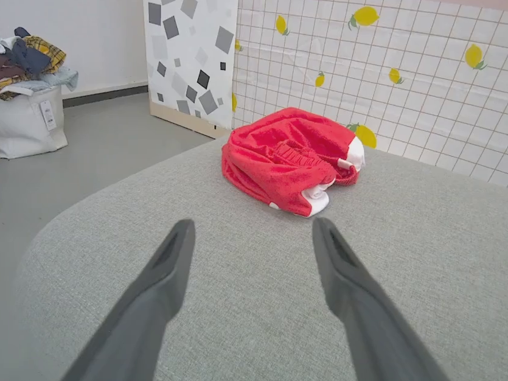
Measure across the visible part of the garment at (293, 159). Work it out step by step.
Physical size ≈ 14.7 cm
Opposite edges: (235, 130), (344, 184)
Size in the image = √((344 − 235)² + (184 − 130)²) = 122 px
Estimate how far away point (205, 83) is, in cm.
116.1
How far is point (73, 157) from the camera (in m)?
1.059
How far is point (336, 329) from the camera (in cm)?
21.0
